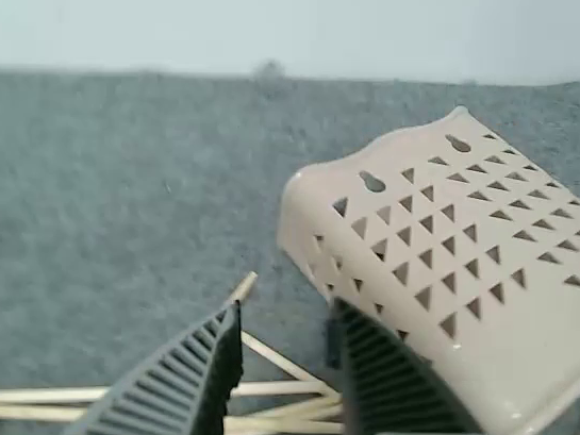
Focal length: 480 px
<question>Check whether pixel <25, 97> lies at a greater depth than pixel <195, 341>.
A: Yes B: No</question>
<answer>A</answer>
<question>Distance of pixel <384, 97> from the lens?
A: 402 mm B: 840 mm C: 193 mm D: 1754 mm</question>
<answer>A</answer>
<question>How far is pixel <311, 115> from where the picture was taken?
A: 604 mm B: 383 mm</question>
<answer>B</answer>
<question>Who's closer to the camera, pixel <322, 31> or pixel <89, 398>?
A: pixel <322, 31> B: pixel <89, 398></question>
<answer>B</answer>
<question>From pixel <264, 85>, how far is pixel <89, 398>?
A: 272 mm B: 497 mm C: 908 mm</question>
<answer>A</answer>
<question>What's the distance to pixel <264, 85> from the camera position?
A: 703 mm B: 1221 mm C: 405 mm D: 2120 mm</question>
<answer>C</answer>
